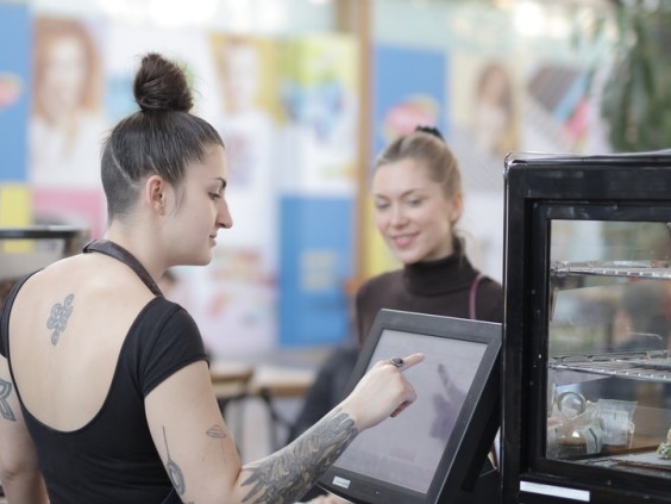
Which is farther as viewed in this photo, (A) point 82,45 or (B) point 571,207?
(A) point 82,45

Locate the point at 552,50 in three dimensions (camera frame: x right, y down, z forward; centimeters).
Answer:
(184, -171, 1150)

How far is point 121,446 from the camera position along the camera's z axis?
2.17 meters

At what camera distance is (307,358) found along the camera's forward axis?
9.85m

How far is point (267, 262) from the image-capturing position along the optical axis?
971 centimetres

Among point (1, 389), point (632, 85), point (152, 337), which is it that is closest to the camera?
point (152, 337)

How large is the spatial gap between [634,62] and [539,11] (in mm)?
4057

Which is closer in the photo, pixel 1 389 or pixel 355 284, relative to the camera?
pixel 1 389

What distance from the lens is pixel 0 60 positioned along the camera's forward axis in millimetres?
8133

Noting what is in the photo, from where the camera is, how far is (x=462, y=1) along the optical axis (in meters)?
10.9

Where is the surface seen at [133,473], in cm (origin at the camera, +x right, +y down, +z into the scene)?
(-33, 37, 220)

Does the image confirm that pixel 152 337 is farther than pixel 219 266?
No

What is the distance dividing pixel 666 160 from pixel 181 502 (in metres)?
0.97

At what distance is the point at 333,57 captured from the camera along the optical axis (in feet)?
32.6

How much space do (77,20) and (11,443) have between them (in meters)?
6.42

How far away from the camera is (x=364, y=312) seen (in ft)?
12.5

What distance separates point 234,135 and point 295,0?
4.05 feet

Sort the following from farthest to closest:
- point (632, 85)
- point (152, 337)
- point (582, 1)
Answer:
1. point (582, 1)
2. point (632, 85)
3. point (152, 337)

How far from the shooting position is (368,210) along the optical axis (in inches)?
401

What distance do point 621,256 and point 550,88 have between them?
9037 millimetres

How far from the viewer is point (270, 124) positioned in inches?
382

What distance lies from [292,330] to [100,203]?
5.92 ft

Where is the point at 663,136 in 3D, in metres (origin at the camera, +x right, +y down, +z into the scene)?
(1.81, -0.64, 7.51)
